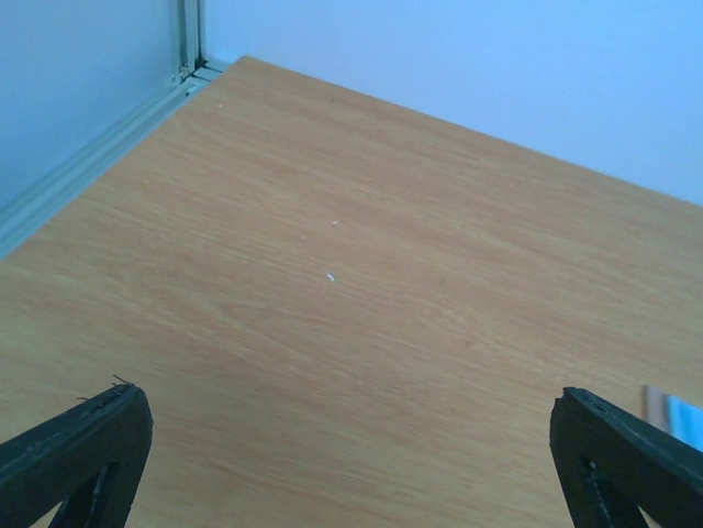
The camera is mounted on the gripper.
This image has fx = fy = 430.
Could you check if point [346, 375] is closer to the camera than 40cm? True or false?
True.
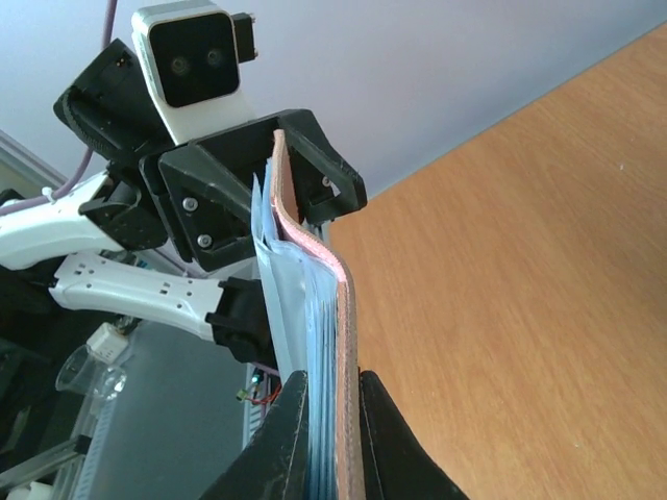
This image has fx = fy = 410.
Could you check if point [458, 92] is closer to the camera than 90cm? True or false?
True.
